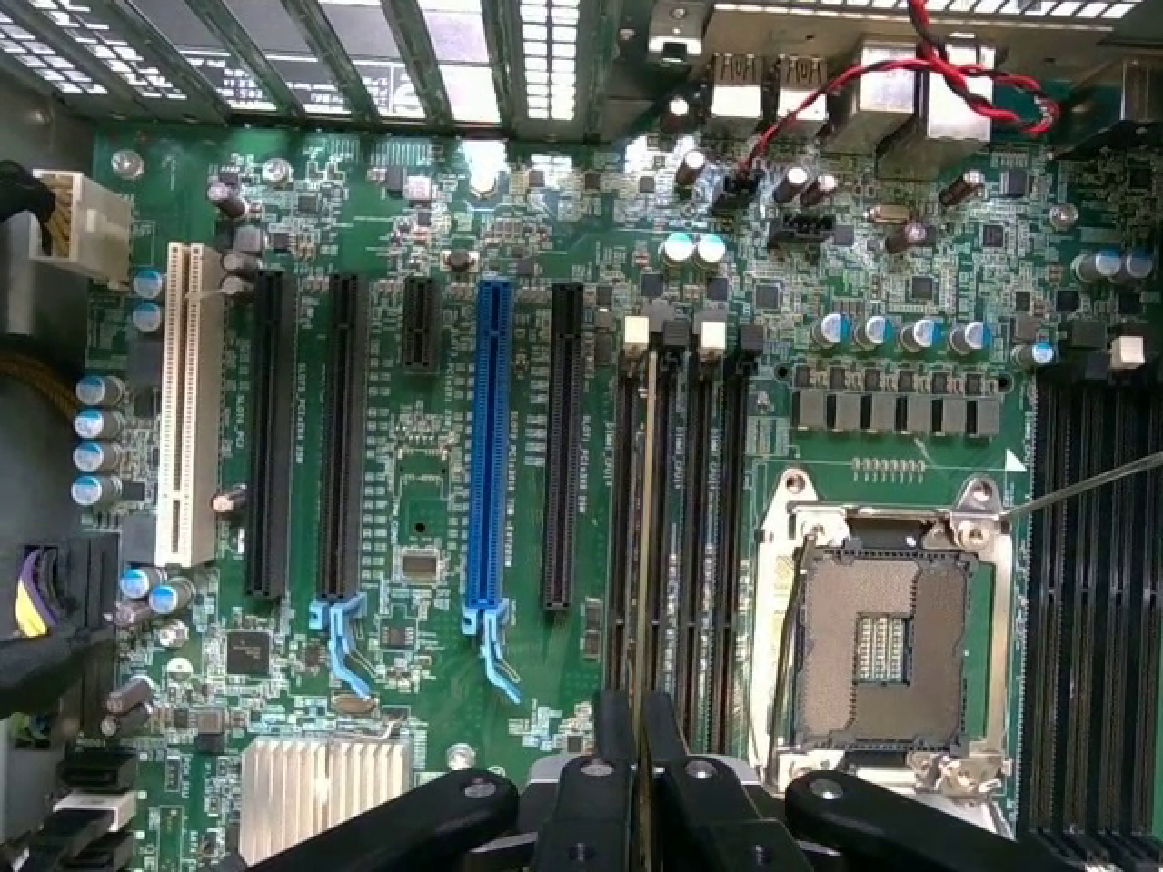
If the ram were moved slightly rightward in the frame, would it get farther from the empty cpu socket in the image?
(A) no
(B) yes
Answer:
(A)
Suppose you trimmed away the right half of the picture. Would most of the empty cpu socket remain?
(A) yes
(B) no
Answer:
(B)
